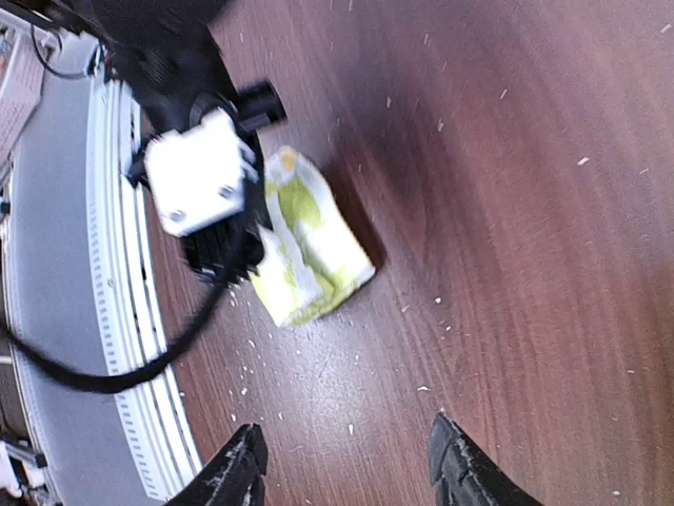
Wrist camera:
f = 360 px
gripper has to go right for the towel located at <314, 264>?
no
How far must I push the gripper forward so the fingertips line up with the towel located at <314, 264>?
Close to 17.3 centimetres.
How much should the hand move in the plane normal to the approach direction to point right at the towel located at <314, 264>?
You'd move 2.3 centimetres to the left and 2.7 centimetres down.
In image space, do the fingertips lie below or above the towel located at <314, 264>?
The fingertips appear below the towel located at <314, 264> in the picture.
